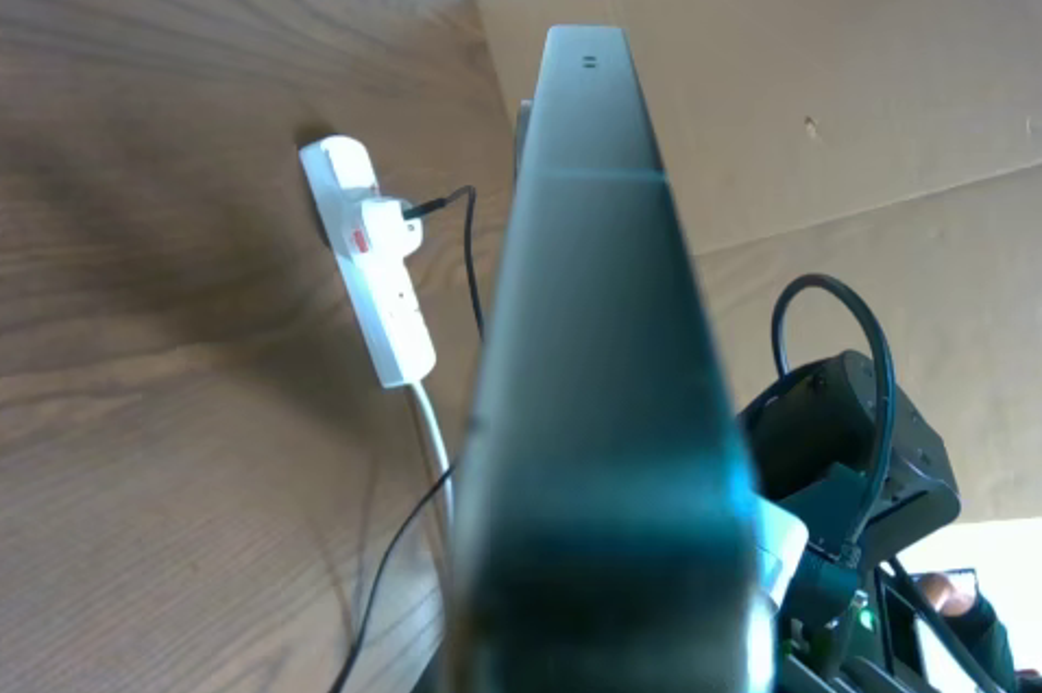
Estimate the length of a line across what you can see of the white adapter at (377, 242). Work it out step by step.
Actual size ≈ 20.3 cm
Opposite edges: (338, 136), (426, 373)
Size in the image = √((426 − 338)² + (373 − 136)²) = 253 px
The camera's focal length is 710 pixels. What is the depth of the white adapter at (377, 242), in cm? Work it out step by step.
Distance = focal length × actual size ÷ size in the image = 710 × 20.3 ÷ 253 = 57.0 cm
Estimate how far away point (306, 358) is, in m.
0.513
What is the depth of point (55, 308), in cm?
35.8
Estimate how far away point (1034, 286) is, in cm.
76.6
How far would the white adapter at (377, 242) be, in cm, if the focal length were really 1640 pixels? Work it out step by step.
Distance = focal length × actual size ÷ size in the image = 1640 × 20.3 ÷ 253 = 131.6 cm
